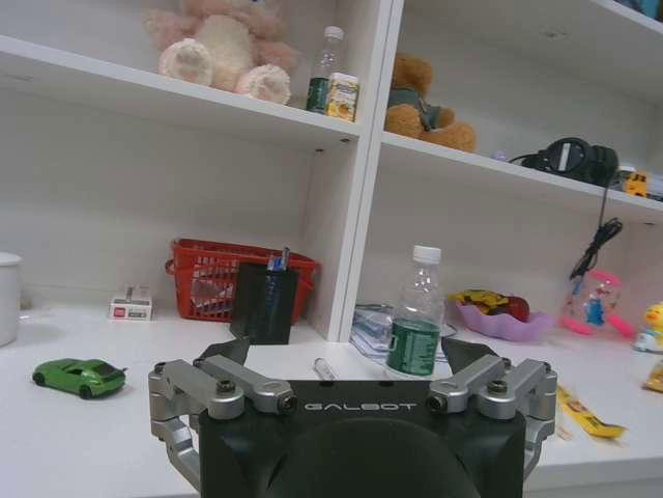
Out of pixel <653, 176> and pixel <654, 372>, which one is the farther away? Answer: pixel <653, 176>
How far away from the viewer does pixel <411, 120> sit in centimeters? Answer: 66.4
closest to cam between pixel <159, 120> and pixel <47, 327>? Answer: pixel <47, 327>
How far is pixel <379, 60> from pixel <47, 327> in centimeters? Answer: 60.4
